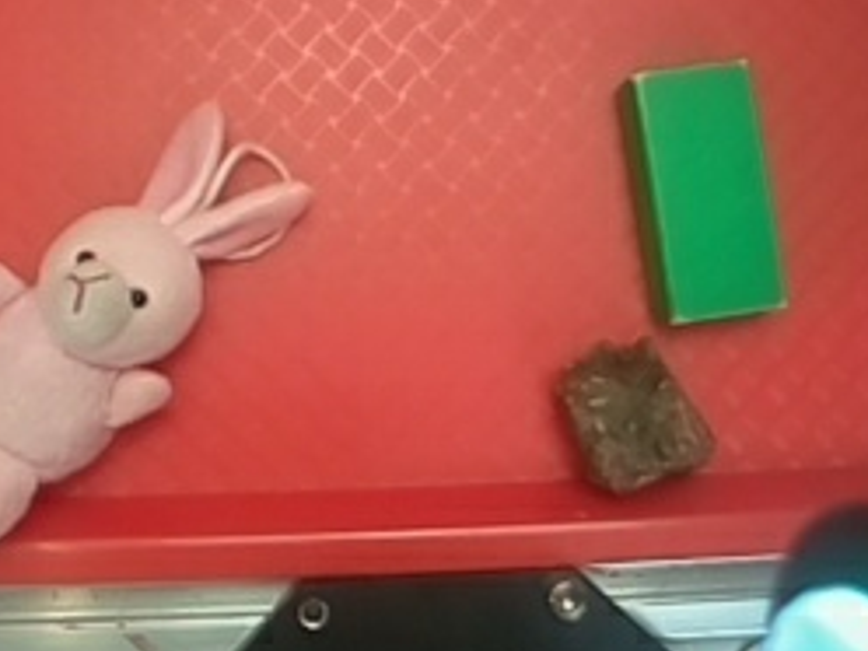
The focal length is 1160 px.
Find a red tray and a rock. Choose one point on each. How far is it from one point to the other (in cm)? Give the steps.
Red tray: at (348, 526), depth ≈ 27.4 cm
Rock: at (631, 414), depth ≈ 26.5 cm
Gap in the image plane ≈ 7.1 cm
Depth gap = 27.4 - 26.5 = 0.9 cm
Total distance = √(gap in the image plane² + depth gap²) = √(7.1² + 0.9²) = 7.2 cm
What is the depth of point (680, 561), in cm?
27.5
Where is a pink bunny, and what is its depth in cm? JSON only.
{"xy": [92, 323], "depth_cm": 25.6}
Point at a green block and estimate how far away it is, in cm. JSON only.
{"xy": [701, 194], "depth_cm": 27.8}
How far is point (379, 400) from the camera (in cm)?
28.8
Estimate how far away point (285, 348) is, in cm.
28.8
